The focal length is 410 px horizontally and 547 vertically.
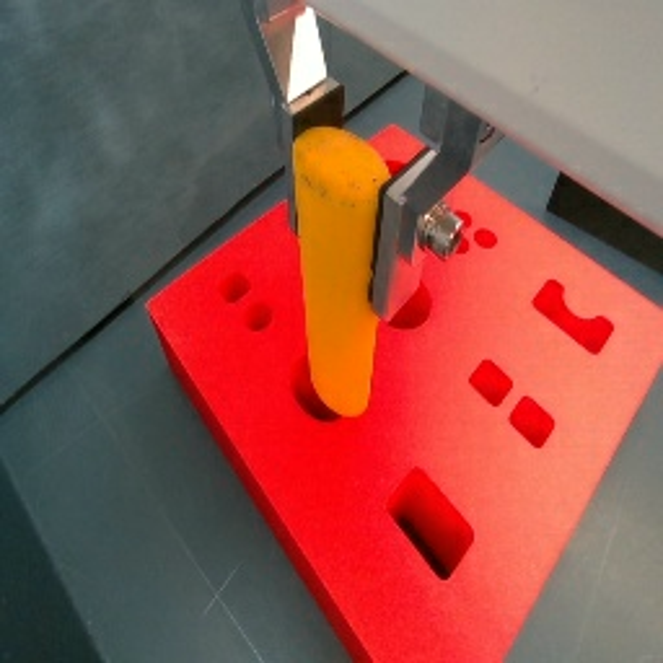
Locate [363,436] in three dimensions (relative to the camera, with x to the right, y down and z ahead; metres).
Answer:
(0.020, 0.039, 0.206)

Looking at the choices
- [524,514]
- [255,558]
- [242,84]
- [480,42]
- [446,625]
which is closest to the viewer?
[480,42]

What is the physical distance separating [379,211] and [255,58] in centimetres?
31.7

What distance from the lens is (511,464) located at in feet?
0.646

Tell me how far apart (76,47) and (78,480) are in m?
0.233

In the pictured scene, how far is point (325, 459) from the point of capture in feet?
0.657

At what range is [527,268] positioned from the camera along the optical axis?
26.1cm

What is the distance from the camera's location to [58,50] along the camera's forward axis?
0.951ft

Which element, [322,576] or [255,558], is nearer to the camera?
[322,576]

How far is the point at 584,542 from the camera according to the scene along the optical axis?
0.745ft

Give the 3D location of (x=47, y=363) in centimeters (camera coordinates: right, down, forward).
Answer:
(-19.5, 1.6, 28.4)

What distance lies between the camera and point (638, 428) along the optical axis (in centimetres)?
26.0

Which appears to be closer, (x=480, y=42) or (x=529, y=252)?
(x=480, y=42)

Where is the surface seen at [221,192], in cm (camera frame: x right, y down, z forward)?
(-9.0, -9.3, 35.6)

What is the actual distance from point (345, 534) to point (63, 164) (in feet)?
0.908

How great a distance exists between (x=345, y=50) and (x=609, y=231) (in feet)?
0.946

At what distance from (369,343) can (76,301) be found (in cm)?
24.1

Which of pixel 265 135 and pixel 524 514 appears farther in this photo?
pixel 265 135

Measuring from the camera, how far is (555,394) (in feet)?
0.706

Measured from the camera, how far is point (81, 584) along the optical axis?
8.67 inches

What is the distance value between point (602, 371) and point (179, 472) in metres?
0.250

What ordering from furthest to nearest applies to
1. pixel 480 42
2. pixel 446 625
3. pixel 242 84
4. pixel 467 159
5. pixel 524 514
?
pixel 242 84 → pixel 524 514 → pixel 446 625 → pixel 467 159 → pixel 480 42

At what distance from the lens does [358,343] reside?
0.510 feet
